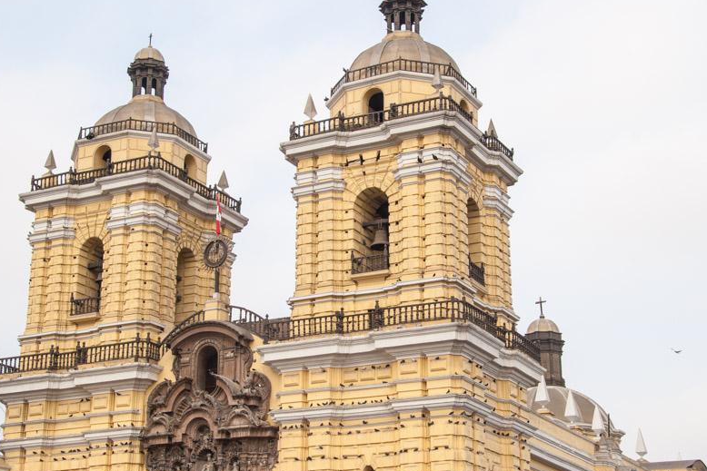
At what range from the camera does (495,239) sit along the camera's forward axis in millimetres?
37602

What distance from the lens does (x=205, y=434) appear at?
121 feet

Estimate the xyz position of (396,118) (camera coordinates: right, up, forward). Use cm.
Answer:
(134, 364, 3632)

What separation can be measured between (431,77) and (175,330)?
11.6m

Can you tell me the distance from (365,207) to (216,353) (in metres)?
6.72

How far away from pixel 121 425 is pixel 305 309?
734cm

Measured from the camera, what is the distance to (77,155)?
142 ft

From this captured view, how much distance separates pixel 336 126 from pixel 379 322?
279 inches

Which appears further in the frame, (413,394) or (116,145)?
(116,145)

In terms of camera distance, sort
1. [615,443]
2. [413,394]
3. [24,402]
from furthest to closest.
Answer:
[615,443], [24,402], [413,394]

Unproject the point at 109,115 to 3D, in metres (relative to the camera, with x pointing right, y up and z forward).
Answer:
(-9.07, 4.46, 43.58)

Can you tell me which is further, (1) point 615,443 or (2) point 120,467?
(1) point 615,443

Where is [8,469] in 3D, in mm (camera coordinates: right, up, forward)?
(-11505, -7822, 39193)

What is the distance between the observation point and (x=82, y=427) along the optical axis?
38.8 meters

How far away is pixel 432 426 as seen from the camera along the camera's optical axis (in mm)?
32579

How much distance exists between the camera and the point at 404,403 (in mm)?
32900

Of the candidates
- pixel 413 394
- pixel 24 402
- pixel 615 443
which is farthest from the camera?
pixel 615 443

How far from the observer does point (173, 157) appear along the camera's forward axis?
4261cm

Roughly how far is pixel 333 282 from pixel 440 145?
5315mm

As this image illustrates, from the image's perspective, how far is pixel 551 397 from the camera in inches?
2284

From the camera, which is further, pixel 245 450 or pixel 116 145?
pixel 116 145

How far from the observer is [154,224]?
40306mm

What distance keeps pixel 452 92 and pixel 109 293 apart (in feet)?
44.0
